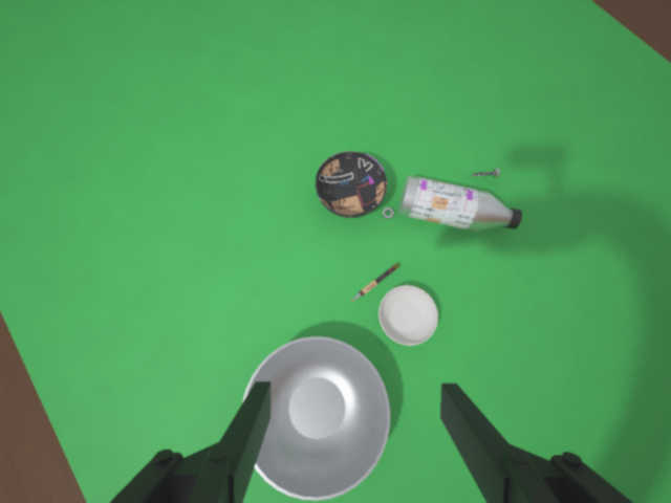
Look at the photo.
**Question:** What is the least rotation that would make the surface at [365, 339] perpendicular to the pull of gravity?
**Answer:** 0 degrees

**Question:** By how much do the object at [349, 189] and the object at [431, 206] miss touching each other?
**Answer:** 0.027 m

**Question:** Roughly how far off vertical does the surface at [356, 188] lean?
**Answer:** 89 degrees

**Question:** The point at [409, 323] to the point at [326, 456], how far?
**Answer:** 0.201 m

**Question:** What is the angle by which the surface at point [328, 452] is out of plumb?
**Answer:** 56 degrees

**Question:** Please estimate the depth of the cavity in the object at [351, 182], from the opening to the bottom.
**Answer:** 0.040 m

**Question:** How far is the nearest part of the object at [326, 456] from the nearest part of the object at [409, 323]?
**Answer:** 0.050 m

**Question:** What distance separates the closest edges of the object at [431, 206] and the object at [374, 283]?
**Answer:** 0.072 m

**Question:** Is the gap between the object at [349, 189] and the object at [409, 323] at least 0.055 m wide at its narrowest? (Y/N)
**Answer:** Y

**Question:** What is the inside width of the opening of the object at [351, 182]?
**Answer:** 0.104 m

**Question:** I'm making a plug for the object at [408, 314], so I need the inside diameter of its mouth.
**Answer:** 0.078 m

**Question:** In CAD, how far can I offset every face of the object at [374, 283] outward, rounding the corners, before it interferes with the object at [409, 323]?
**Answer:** 0.024 m

